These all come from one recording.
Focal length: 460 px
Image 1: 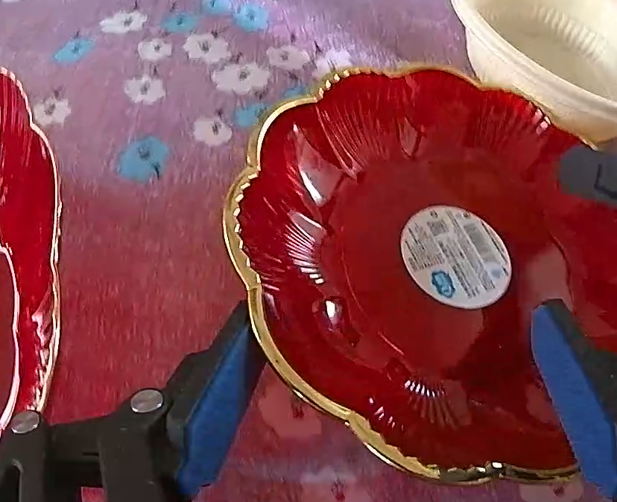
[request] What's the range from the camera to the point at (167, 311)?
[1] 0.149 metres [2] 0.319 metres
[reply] [1] 0.149 metres
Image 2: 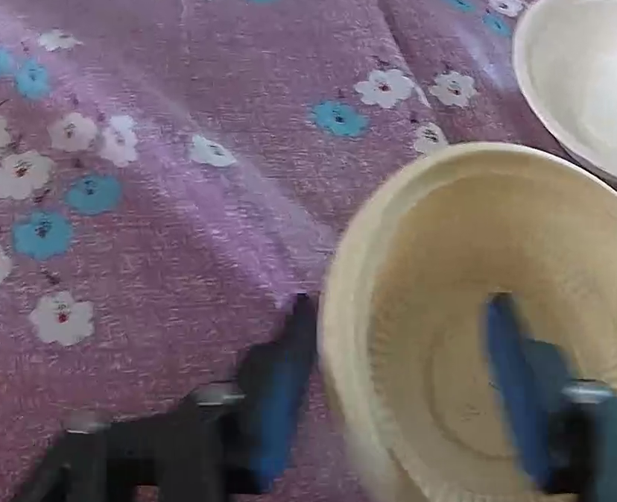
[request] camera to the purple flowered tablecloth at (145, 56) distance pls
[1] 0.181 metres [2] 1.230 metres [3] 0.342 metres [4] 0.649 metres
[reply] [1] 0.181 metres
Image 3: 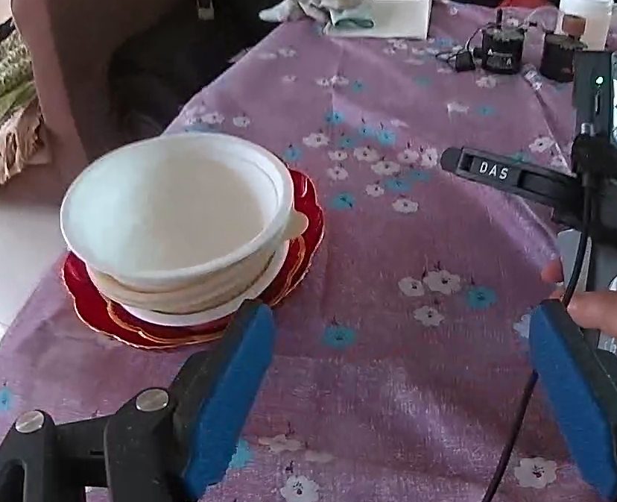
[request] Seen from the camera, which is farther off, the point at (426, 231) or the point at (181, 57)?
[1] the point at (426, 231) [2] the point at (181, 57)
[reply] [2] the point at (181, 57)
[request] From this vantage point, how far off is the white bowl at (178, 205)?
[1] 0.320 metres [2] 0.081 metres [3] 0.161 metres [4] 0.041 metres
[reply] [1] 0.320 metres
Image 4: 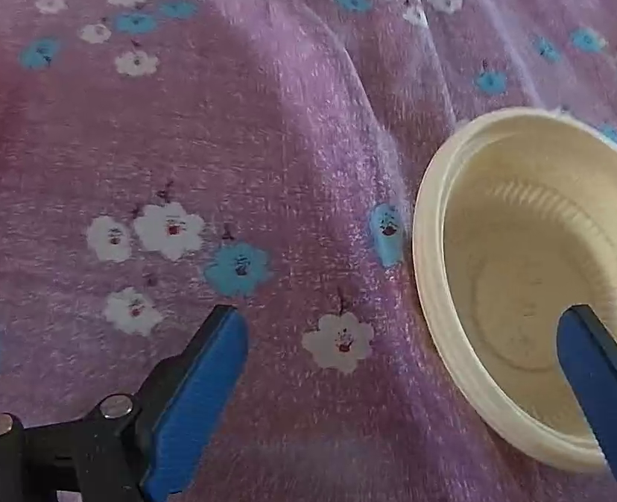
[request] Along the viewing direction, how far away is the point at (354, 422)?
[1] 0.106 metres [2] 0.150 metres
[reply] [2] 0.150 metres
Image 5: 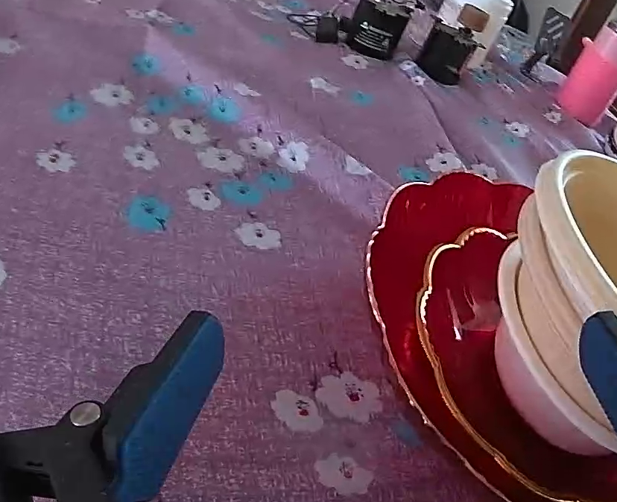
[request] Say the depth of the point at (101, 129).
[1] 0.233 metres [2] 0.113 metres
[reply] [1] 0.233 metres
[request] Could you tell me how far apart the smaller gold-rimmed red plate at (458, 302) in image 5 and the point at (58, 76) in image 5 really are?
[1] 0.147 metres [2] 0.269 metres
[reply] [2] 0.269 metres
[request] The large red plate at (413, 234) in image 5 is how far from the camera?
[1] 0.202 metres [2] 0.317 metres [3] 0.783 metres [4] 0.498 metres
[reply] [1] 0.202 metres
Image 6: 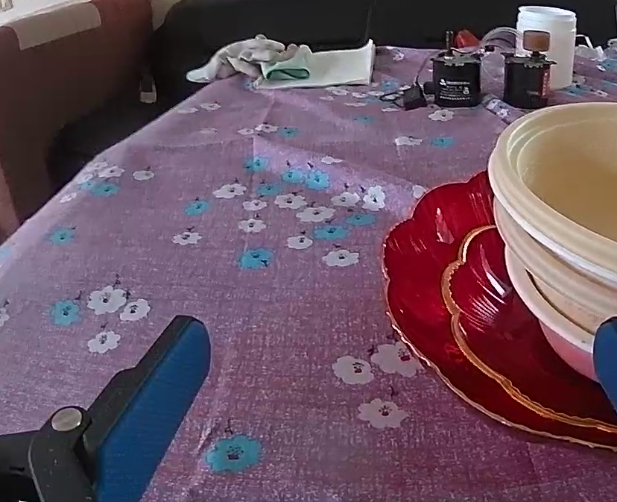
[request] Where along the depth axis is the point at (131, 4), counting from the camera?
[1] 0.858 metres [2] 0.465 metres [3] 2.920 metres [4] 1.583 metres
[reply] [4] 1.583 metres
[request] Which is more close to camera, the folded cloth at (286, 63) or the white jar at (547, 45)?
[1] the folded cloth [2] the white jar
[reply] [2] the white jar
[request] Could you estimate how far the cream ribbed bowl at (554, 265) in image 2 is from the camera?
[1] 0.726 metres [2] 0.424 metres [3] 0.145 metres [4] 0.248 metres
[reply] [3] 0.145 metres
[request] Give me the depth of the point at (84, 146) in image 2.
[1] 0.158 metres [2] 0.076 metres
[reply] [1] 0.158 metres
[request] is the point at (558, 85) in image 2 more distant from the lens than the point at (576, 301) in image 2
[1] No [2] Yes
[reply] [2] Yes
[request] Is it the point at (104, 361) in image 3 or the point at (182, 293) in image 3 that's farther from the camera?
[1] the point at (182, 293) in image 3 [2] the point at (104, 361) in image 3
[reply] [2] the point at (104, 361) in image 3
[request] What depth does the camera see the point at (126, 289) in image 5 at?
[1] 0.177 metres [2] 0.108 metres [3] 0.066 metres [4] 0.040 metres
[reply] [1] 0.177 metres
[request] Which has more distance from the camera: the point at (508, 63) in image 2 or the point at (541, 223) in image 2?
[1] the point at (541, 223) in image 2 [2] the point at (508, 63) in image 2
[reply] [2] the point at (508, 63) in image 2
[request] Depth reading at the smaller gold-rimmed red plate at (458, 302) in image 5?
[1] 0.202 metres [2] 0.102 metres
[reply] [1] 0.202 metres
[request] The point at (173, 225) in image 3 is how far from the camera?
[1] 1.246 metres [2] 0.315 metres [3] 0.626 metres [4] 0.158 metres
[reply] [2] 0.315 metres
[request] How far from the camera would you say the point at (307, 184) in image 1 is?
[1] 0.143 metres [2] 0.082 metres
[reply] [1] 0.143 metres
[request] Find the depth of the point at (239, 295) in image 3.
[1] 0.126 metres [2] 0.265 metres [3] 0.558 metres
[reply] [2] 0.265 metres
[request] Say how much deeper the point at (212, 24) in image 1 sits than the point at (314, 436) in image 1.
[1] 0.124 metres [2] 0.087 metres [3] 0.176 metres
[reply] [2] 0.087 metres
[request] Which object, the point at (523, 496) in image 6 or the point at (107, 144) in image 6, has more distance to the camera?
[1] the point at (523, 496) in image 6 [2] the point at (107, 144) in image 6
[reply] [2] the point at (107, 144) in image 6
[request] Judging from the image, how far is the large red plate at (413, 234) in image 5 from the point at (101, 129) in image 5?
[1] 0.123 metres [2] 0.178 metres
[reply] [2] 0.178 metres
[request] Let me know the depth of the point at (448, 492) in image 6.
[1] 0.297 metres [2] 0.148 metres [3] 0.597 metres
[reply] [2] 0.148 metres
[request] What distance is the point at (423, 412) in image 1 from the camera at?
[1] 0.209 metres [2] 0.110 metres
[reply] [2] 0.110 metres
